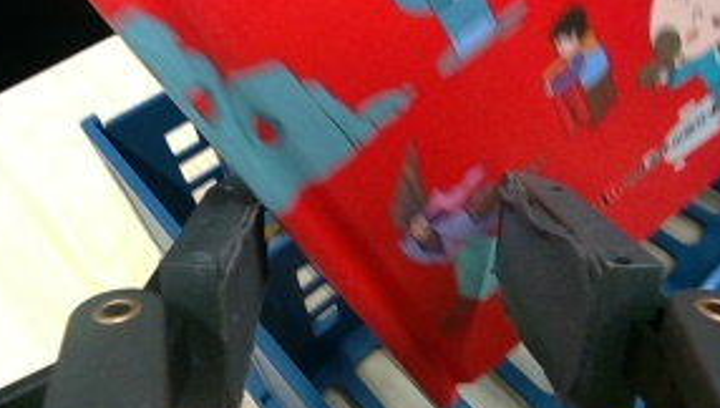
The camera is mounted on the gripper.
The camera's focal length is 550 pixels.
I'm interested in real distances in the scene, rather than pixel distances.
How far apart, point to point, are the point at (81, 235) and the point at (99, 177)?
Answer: 3.9 cm
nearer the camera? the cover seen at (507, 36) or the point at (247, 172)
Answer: the point at (247, 172)
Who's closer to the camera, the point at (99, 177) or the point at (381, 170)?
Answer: the point at (381, 170)
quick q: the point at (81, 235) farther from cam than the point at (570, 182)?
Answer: yes
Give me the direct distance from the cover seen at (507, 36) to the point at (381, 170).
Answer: 3.6 cm
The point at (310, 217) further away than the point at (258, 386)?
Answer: no
